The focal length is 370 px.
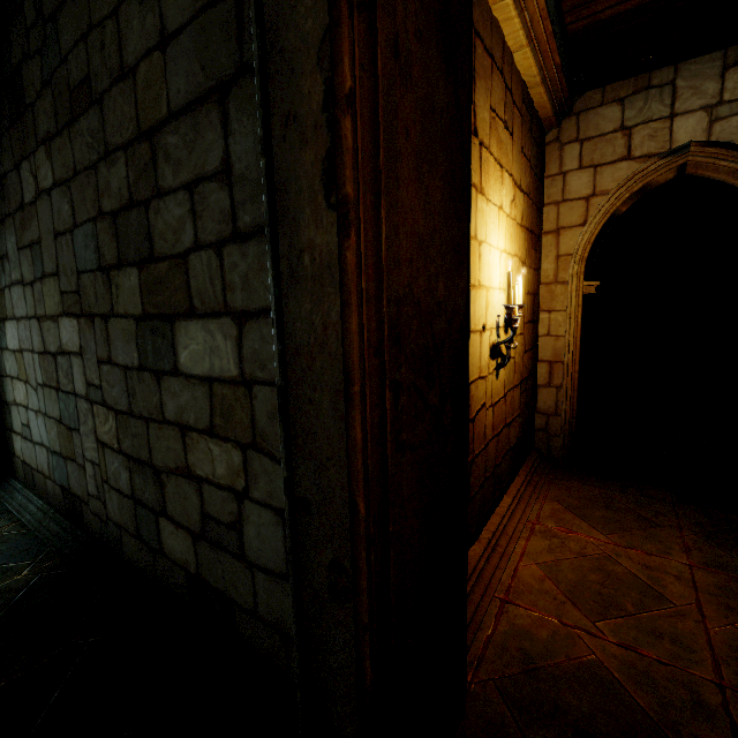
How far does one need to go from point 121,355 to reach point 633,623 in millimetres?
4152

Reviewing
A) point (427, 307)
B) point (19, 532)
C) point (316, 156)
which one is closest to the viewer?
point (316, 156)

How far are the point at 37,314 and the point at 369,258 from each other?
4132 mm

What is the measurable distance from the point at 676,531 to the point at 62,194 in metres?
6.34

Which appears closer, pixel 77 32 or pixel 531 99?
pixel 77 32

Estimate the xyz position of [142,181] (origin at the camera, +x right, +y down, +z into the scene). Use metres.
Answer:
(-1.35, -1.12, 2.20)

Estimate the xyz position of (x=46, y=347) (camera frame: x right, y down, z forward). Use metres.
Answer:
(-3.22, -0.21, 3.69)

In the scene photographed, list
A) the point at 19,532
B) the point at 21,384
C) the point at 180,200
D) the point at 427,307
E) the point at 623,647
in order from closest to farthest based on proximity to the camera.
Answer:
the point at 427,307 → the point at 180,200 → the point at 623,647 → the point at 19,532 → the point at 21,384

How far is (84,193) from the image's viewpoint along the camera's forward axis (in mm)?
2711

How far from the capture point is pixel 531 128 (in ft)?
13.5

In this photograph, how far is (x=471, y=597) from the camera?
2.79 m

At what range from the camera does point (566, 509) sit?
163 inches

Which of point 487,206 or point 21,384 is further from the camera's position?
point 21,384

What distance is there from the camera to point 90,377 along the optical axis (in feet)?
10.2

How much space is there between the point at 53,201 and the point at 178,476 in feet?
8.60

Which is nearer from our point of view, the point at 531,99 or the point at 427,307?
the point at 427,307

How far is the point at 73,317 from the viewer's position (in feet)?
10.5

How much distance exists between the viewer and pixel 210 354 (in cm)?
208

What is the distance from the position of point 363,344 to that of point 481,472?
257 centimetres

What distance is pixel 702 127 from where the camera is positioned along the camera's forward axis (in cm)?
403

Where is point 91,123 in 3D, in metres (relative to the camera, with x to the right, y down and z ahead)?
(-1.88, -1.66, 2.51)

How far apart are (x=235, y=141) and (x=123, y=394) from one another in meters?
2.02

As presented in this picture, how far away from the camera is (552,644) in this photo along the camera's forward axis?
2.49 metres
